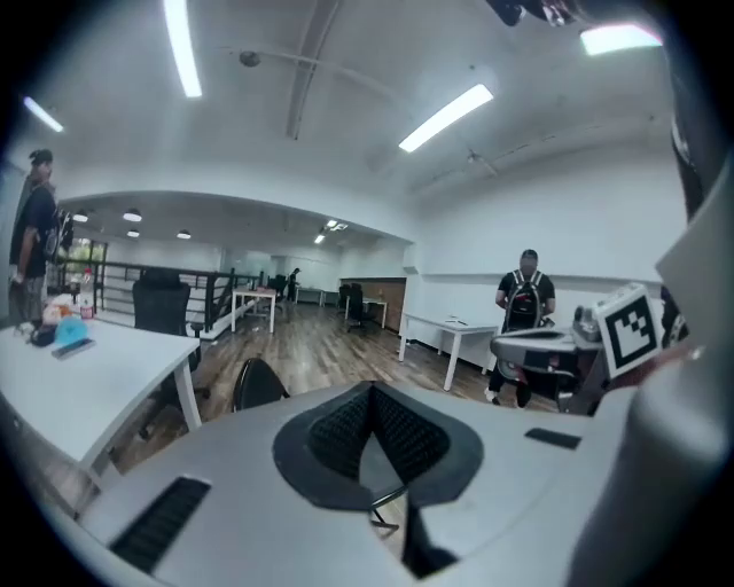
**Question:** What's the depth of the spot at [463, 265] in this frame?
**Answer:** 2.75 metres

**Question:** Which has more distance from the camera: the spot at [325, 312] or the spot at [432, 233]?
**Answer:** the spot at [325, 312]

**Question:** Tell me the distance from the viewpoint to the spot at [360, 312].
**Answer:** 4.16 metres

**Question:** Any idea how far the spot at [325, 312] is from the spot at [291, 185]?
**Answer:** 4.67 metres

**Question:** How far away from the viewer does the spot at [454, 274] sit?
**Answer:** 2.91 metres

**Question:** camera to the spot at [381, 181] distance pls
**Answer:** 3.14 metres

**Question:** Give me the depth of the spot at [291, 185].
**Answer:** 2.45 metres

